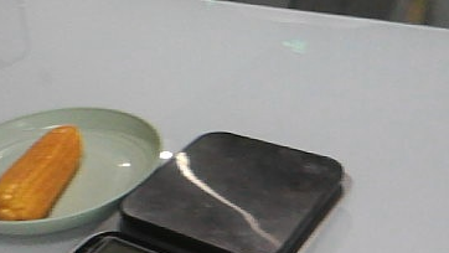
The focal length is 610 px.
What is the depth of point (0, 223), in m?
0.461
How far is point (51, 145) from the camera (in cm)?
53.0
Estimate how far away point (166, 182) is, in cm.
48.0
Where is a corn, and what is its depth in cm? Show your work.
Location: (32, 182)
Edges: (19, 157), (59, 196)
Apparent span = √((59 - 19)² + (196 - 157)²) = 56 px
Real span ≈ 4.6 cm
Distance = focal length × real span / apparent span = 610 × 4.6 / 56 = 50.1 cm
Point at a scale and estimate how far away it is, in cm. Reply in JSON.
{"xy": [217, 226], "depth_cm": 43.0}
